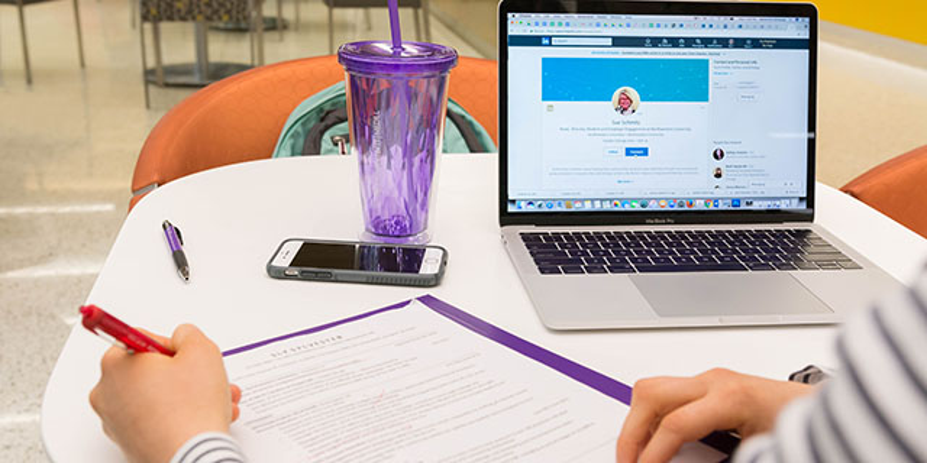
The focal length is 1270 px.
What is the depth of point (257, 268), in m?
0.957
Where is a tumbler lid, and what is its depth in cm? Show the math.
Position in the image: (397, 61)
Edge pixels: (338, 57), (456, 58)
Size in pixels = sqrt((456 - 338)^2 + (58 - 57)^2) = 118 px
Physical size: about 9.1 cm
Depth = focal length * physical size / size in pixels = 1270 * 9.1 / 118 = 97.9 cm
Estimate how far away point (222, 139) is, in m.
1.355
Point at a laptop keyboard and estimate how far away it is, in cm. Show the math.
Position in the image: (682, 252)
Edge pixels: (526, 246), (859, 266)
Size in pixels = sqrt((859 - 526)^2 + (266 - 246)^2) = 334 px
Physical size: about 26.2 cm
Depth = focal length * physical size / size in pixels = 1270 * 26.2 / 334 = 99.6 cm
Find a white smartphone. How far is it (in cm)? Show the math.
Position in the image: (358, 262)
Edge pixels: (271, 259), (445, 265)
Size in pixels = sqrt((445 - 271)^2 + (265 - 259)^2) = 174 px
Physical size: about 13.0 cm
Depth = focal length * physical size / size in pixels = 1270 * 13.0 / 174 = 94.9 cm
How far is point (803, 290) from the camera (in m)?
0.938
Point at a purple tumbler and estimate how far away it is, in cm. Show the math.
Position in the image: (396, 132)
Edge pixels: (397, 242), (403, 42)
Size in pixels = sqrt((403 - 397)^2 + (242 - 42)^2) = 200 px
Physical size: about 15.7 cm
Depth = focal length * physical size / size in pixels = 1270 * 15.7 / 200 = 99.7 cm
